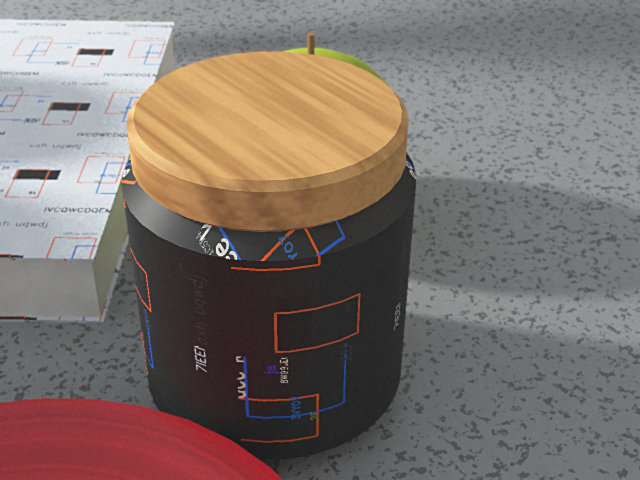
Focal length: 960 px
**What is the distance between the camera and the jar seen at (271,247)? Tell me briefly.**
About 23.5 centimetres from the camera.

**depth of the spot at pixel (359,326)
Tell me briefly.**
About 25.8 centimetres.

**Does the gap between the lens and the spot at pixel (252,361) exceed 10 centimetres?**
Yes.

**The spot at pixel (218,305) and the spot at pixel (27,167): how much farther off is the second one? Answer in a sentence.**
The spot at pixel (27,167) sits 11.8 centimetres further back.

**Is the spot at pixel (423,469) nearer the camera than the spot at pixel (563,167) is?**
Yes.

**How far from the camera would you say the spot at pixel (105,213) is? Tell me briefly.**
Around 33.8 centimetres.

